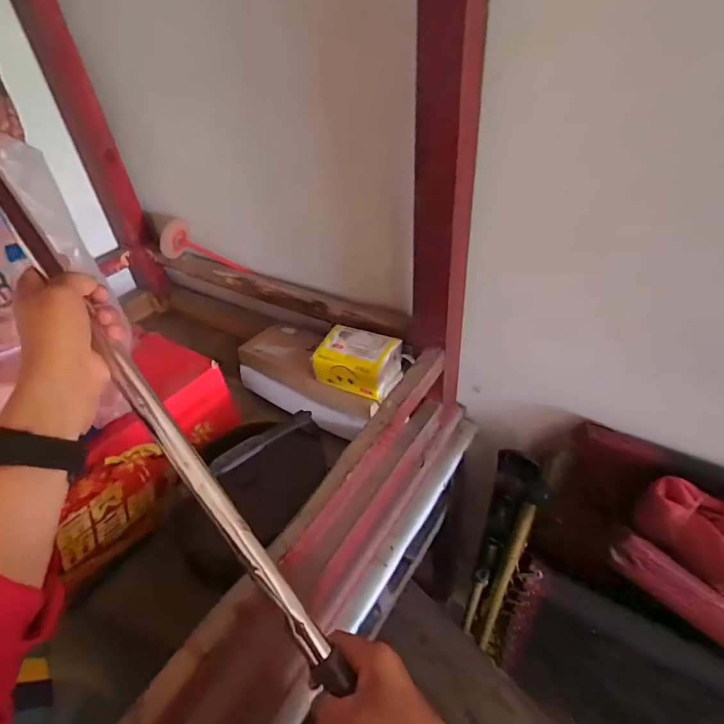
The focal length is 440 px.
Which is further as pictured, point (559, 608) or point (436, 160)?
point (559, 608)

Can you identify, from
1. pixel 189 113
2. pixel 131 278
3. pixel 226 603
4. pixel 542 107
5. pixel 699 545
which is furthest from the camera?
pixel 131 278

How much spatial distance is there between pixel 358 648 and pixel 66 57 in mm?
1153

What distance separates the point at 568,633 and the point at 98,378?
89.7cm

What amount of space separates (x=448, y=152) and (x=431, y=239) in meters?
0.106

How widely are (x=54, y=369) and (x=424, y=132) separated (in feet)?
1.437

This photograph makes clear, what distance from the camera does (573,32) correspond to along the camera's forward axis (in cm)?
66.4

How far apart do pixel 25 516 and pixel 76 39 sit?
996mm

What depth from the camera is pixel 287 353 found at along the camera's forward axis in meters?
0.852

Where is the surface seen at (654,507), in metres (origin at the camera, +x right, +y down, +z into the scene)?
(0.408, 0.204, 0.615)

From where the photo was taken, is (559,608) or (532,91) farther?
(559,608)

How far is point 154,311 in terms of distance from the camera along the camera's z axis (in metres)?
1.202

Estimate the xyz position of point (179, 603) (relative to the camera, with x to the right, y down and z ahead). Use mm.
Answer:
(-276, 366, 668)

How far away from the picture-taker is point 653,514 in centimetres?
62.0

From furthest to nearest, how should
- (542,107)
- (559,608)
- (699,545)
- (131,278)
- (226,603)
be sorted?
1. (131,278)
2. (559,608)
3. (542,107)
4. (699,545)
5. (226,603)

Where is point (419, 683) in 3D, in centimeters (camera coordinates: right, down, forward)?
(10.2, 57.5, 78.6)

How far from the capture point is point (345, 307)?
0.883 metres

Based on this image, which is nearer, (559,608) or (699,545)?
(699,545)

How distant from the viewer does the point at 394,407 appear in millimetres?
607

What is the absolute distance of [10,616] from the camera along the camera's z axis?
0.262 meters

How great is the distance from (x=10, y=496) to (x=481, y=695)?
87.2cm

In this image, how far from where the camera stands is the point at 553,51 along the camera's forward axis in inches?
27.10

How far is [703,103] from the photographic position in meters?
0.459
